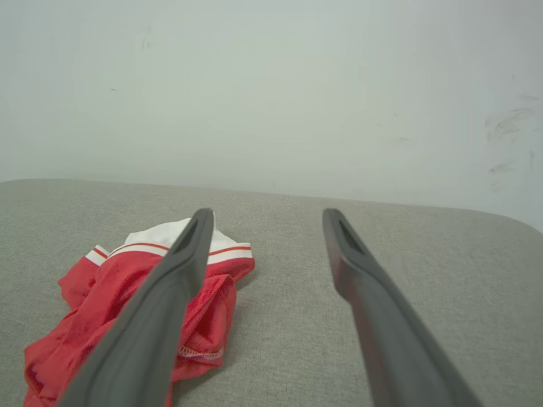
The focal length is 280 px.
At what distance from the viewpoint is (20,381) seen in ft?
0.736

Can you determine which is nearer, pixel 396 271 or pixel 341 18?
pixel 396 271

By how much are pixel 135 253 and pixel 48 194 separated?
41.6 cm

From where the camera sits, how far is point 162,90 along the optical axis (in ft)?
1.978

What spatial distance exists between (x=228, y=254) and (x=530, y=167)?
0.645m

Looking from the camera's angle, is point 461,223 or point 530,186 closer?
point 461,223

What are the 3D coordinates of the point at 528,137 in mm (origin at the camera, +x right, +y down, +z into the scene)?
(502, -129, 529)

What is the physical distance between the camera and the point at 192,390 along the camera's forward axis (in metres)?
0.221

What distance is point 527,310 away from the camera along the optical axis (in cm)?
29.0

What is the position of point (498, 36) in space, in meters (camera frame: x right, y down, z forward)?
(0.394, -0.290, 0.462)

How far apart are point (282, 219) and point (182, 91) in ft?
1.261

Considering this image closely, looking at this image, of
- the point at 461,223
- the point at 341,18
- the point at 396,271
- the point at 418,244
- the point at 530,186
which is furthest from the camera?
the point at 530,186

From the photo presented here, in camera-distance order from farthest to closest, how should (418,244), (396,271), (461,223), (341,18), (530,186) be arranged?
(530,186) → (341,18) → (461,223) → (418,244) → (396,271)

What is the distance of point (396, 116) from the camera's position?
55.3 centimetres

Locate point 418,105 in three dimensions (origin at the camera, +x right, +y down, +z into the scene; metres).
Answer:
(0.287, -0.192, 0.536)

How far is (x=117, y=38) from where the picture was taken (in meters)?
0.565

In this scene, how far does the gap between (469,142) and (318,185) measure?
31.7 centimetres

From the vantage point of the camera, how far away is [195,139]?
64.6 cm

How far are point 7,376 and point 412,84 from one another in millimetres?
696

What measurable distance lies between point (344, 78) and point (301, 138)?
14.4 cm

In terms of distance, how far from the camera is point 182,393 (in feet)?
0.717

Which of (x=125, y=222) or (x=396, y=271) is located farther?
(x=125, y=222)

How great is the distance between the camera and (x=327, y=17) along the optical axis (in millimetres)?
492
